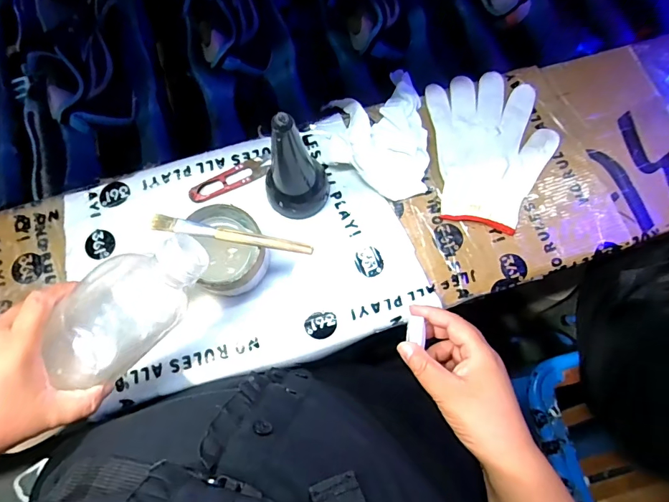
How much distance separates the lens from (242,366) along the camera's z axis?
418 millimetres

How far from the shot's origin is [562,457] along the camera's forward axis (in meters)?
0.621

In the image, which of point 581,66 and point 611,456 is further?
point 611,456

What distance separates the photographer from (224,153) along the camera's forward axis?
1.571 ft

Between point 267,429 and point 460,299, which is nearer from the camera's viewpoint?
point 267,429

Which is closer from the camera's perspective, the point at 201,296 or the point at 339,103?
the point at 201,296

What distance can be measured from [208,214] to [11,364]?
19.7 cm

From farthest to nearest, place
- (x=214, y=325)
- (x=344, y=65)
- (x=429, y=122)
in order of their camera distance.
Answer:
(x=344, y=65) → (x=429, y=122) → (x=214, y=325)

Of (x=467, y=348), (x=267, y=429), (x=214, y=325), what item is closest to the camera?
(x=267, y=429)

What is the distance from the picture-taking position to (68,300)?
1.065 ft

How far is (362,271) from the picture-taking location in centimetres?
44.6

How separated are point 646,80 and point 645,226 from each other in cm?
19.3

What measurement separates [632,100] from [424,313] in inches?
15.37

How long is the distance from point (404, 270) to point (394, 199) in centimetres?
8.0

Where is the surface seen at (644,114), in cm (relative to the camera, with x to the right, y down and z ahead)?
(37.9, -16.7, 51.0)

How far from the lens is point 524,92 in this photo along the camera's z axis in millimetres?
505

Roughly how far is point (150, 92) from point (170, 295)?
344 millimetres

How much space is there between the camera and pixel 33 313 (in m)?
0.314

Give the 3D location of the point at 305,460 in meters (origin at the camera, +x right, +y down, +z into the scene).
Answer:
(-0.018, 0.128, 0.255)

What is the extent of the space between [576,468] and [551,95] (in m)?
0.532

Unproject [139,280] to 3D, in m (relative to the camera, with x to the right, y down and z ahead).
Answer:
(-0.153, 0.023, 0.328)

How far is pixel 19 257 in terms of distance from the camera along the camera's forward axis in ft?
1.491

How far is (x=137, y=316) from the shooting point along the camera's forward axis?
12.81 inches
